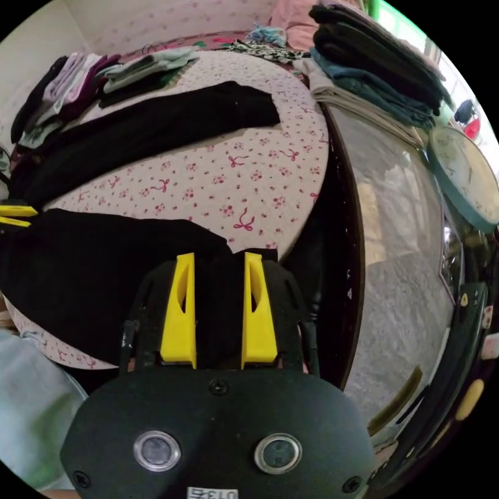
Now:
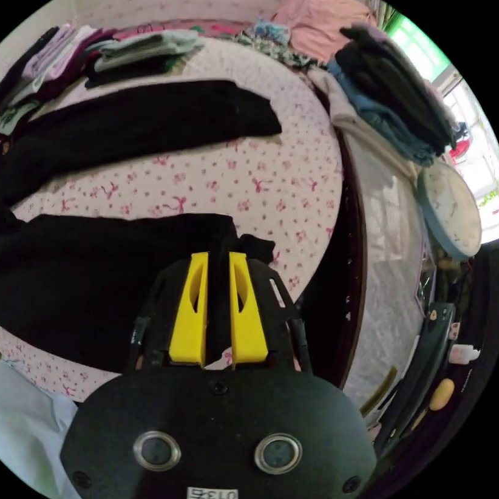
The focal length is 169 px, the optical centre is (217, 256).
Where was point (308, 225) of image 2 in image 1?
[287, 193]
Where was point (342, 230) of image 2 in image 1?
[338, 200]
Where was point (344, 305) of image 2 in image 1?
[345, 281]
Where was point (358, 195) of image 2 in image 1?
[346, 159]
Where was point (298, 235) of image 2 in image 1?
[275, 203]
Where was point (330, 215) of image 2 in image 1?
[314, 182]
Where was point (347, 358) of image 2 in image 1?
[350, 346]
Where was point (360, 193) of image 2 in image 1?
[348, 157]
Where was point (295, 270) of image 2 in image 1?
[272, 237]
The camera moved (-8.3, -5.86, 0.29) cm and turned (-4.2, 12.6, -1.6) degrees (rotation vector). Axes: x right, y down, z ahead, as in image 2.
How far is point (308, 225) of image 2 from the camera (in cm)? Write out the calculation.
Match in image 1: (287, 193)
Lens distortion: too large to triangulate
Estimated depth ≈ 22.8 cm
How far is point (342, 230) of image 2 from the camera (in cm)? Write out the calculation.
Match in image 1: (338, 200)
Lens distortion: too large to triangulate
Estimated depth ≈ 25.0 cm
